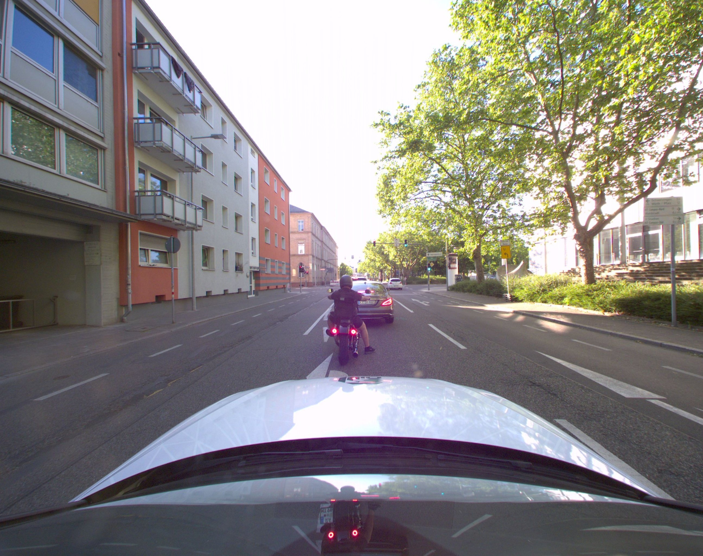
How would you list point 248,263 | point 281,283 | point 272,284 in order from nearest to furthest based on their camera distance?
point 248,263 → point 272,284 → point 281,283

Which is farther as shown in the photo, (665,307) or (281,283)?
(281,283)

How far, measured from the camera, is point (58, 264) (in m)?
9.08

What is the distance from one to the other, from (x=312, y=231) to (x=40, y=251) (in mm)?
40908

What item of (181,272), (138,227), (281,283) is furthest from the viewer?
(281,283)

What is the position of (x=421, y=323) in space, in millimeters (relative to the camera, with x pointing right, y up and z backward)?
(2144, -1521, -8621)

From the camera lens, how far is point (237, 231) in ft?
62.8

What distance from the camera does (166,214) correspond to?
10.1m

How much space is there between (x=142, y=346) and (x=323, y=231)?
191 ft

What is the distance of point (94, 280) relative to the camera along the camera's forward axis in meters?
8.90

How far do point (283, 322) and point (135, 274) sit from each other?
19.5 ft

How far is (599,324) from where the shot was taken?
7.97 metres

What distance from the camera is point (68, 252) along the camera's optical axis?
9.06 m

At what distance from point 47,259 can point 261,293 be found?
1424cm

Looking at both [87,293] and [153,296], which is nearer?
[87,293]

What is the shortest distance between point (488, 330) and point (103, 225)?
1286 cm

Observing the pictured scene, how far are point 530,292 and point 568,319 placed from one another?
16.7 ft

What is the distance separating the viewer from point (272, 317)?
432 inches

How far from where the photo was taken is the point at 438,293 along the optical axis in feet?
77.4

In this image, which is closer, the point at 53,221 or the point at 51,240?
the point at 53,221

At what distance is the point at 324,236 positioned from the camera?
65.2m

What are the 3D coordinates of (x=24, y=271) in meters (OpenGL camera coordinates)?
(-11.48, 0.16, -9.10)

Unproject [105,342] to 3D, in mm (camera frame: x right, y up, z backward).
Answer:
(-6707, -1731, -7036)
